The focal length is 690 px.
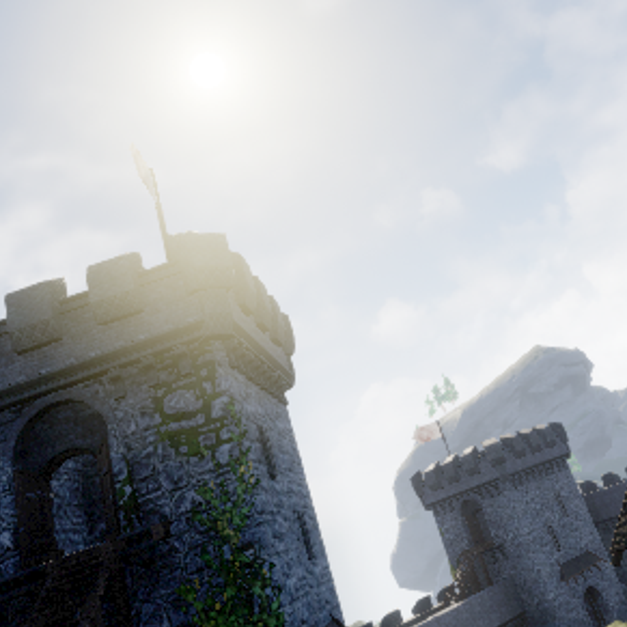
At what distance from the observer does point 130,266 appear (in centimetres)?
2127

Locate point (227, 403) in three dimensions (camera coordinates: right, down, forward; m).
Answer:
(-2.38, 2.37, 20.82)

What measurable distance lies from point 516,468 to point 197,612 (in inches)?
1947

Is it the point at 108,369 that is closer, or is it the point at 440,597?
the point at 108,369

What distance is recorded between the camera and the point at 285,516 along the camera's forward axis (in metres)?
23.3

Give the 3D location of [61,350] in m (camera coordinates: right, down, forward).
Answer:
(-7.35, 0.86, 21.46)

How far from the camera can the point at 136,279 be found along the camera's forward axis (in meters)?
21.5

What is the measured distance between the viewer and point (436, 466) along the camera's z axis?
226 feet

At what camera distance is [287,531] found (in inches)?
901

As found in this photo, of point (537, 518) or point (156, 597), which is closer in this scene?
point (156, 597)

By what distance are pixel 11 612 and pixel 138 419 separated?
547cm

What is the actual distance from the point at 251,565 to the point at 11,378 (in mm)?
8749

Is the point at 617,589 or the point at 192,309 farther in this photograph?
the point at 617,589

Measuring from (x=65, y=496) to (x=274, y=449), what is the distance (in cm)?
826

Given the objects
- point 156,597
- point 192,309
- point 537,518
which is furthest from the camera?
point 537,518

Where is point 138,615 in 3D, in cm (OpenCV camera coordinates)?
(-433, 735, 1976)

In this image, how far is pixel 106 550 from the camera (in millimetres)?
19387

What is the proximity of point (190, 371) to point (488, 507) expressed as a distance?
5015 centimetres

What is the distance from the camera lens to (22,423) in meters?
21.5

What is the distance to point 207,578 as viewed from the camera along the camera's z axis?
19667 mm

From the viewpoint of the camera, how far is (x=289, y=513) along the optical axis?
2402 cm

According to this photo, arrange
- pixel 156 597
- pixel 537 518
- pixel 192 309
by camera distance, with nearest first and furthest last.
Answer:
pixel 156 597
pixel 192 309
pixel 537 518

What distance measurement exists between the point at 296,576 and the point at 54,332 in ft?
32.9
